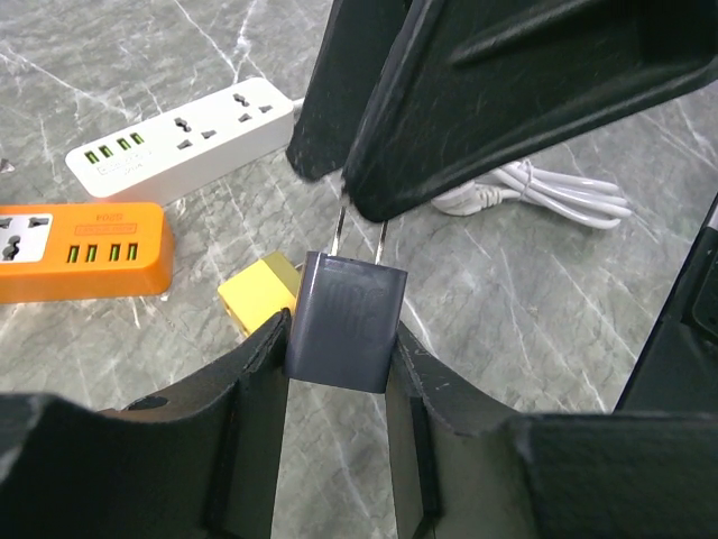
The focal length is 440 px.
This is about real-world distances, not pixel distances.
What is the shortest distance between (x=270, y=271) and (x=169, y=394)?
18.3cm

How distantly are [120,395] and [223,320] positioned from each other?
6.8cm

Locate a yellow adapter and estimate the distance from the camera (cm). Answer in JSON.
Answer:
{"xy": [260, 301], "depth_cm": 25.1}

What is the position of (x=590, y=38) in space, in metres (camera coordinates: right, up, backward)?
(0.048, 0.048, -0.089)

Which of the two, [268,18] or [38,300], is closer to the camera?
[38,300]

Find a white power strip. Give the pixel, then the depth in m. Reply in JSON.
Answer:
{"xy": [180, 135], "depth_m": 0.304}

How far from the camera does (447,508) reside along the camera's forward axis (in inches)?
2.48

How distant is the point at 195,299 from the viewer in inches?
10.80

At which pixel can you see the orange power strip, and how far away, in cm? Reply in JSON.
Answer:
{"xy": [84, 253], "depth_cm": 24.7}

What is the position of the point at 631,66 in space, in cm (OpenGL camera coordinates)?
(5.8, 4.3, -9.1)

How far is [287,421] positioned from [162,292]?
0.11m

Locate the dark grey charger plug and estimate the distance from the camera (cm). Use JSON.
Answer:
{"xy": [342, 320], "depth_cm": 11.4}

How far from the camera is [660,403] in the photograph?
11.00 inches

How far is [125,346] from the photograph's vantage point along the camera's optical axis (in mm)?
252

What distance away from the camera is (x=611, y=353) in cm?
29.6

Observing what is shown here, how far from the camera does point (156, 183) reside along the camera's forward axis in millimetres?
289

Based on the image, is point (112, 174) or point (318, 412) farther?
point (112, 174)

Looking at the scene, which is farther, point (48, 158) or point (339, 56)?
point (48, 158)

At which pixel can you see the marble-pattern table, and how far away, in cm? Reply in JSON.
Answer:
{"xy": [539, 292], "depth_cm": 31.4}

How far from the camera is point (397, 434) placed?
0.11m

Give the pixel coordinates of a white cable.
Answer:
(539, 191)

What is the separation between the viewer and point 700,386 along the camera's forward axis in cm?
29.0
